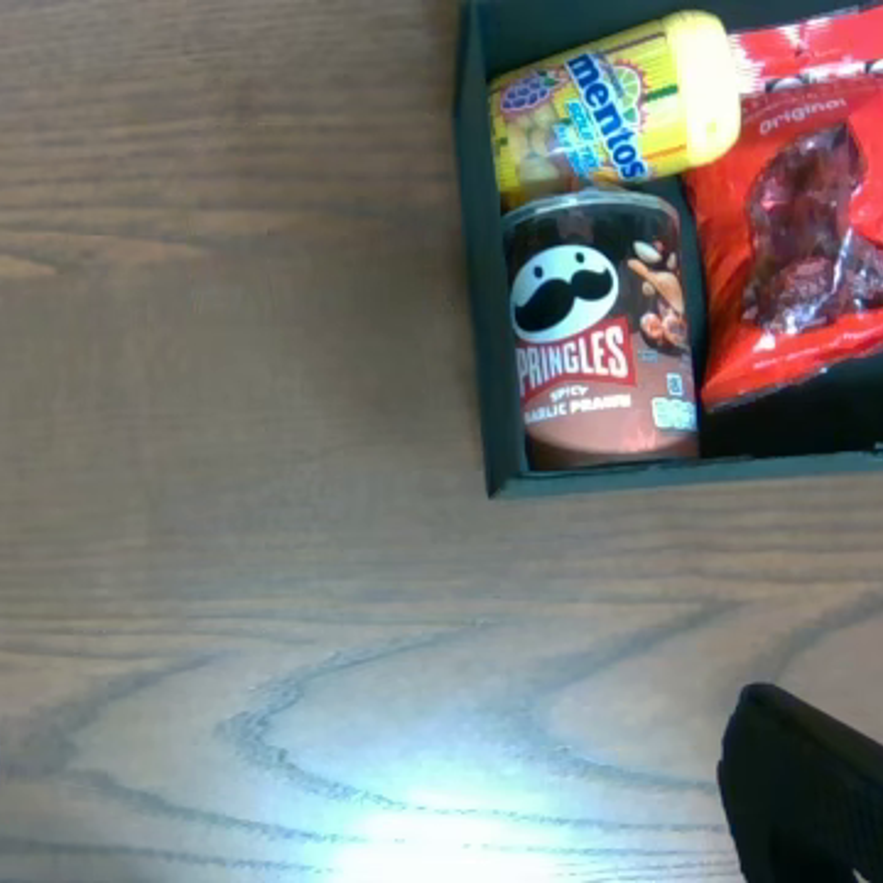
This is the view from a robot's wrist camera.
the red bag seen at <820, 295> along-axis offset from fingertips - 8.7 in
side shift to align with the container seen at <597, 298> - right by 3.5 in
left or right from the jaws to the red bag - right
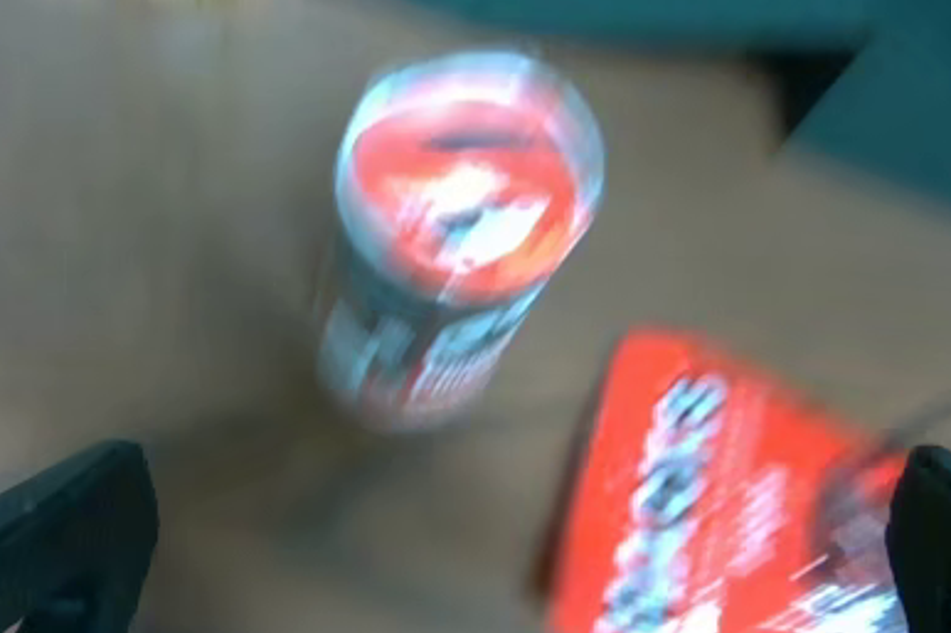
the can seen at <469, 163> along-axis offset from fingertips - 5.1 in
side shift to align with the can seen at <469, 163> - left by 0.5 in
